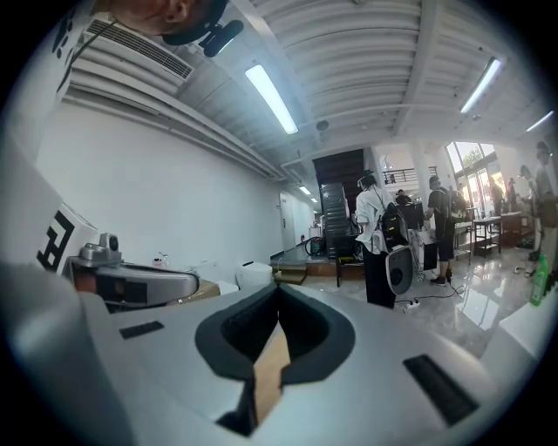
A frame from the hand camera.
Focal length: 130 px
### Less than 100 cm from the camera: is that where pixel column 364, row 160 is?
No

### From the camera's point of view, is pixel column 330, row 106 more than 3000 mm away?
No

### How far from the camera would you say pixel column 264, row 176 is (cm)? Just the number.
345.0

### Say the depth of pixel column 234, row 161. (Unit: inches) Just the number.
96.3

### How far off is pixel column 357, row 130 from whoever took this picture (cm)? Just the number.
204.7

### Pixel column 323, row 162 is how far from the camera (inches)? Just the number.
119.5

